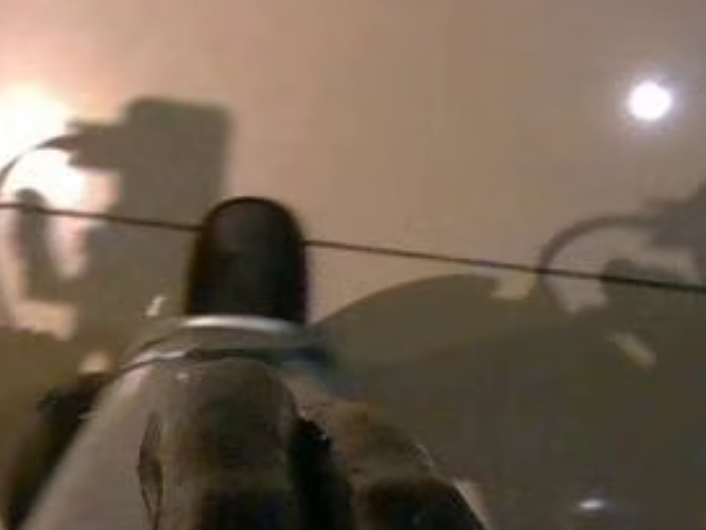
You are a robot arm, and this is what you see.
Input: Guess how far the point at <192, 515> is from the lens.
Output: 6.7 cm
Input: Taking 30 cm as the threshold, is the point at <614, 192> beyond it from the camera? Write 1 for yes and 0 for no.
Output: 1
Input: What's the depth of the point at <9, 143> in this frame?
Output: 57.0 cm
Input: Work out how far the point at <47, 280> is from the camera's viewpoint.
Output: 57.8 cm
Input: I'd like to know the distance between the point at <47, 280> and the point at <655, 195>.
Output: 33.0 cm
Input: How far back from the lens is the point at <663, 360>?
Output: 59.5 cm
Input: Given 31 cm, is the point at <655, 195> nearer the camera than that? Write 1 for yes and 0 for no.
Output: 0
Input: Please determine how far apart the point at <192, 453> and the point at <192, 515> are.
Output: 0.8 cm
